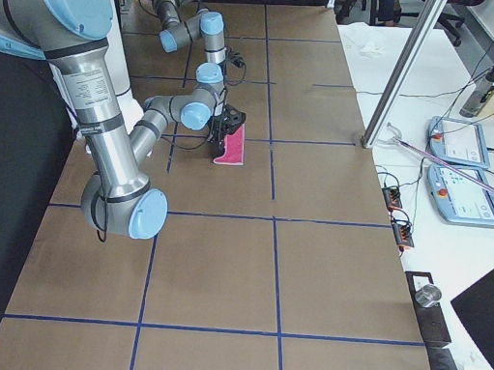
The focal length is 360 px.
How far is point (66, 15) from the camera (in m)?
0.557
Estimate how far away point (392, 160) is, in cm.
154.5
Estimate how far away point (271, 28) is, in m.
1.979
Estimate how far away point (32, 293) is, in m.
1.075
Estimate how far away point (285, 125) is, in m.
1.521
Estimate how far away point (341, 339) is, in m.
0.997
